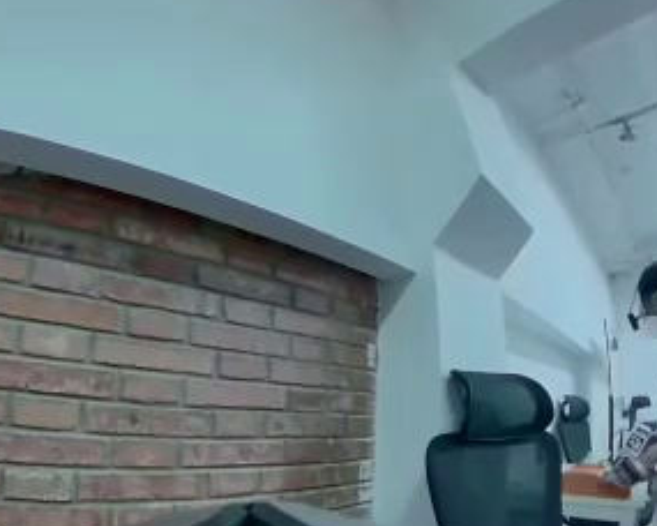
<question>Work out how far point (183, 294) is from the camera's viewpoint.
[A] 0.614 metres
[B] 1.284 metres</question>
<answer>[A] 0.614 metres</answer>
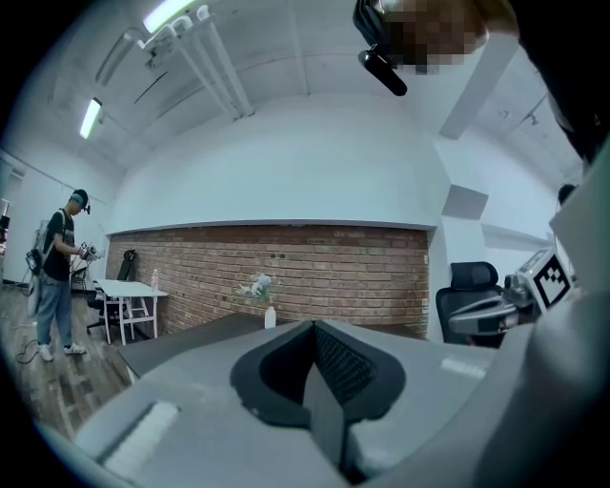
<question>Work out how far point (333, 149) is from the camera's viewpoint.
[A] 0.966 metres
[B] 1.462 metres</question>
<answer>[A] 0.966 metres</answer>
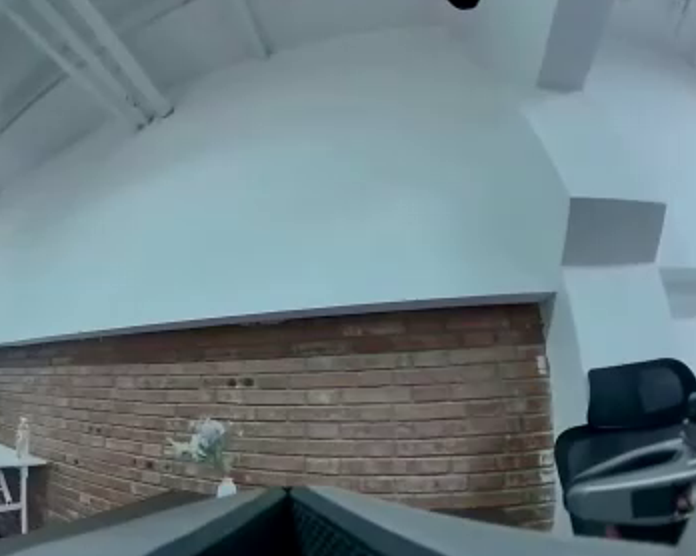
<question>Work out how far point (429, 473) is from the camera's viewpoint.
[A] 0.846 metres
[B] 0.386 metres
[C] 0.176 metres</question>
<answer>[A] 0.846 metres</answer>
